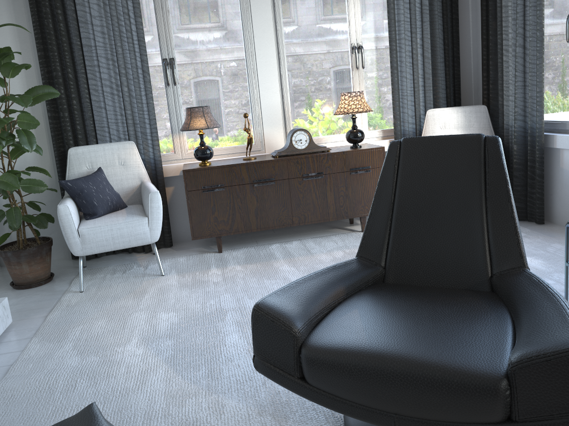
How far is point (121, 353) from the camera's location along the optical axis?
209 cm

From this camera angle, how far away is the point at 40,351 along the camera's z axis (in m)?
2.18

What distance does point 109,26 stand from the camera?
3.33 meters

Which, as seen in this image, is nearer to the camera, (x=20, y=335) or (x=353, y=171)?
(x=20, y=335)

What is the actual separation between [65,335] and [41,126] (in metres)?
1.77

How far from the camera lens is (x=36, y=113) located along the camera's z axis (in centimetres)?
347

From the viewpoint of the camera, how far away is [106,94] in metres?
3.40

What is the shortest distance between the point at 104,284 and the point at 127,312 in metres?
0.55

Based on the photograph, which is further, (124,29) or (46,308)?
(124,29)

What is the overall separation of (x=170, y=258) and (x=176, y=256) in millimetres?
66

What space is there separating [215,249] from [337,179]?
0.99m

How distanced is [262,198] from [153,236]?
0.77m

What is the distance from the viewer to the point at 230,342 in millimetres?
2085

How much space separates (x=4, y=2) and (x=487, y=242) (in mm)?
3401

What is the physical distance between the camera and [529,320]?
1.20m

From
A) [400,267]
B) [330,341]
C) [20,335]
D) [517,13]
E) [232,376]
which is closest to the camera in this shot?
[330,341]

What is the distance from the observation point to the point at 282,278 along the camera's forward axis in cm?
279

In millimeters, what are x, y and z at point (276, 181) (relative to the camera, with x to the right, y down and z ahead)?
(-51, -83, 3347)

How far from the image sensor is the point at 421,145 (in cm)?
172

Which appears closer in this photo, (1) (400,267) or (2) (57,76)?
(1) (400,267)

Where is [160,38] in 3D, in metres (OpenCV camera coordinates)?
(-0.88, -1.11, 3.52)

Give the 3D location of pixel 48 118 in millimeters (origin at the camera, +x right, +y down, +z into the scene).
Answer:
(-1625, -513, 3393)

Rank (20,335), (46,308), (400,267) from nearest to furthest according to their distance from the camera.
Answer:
(400,267), (20,335), (46,308)
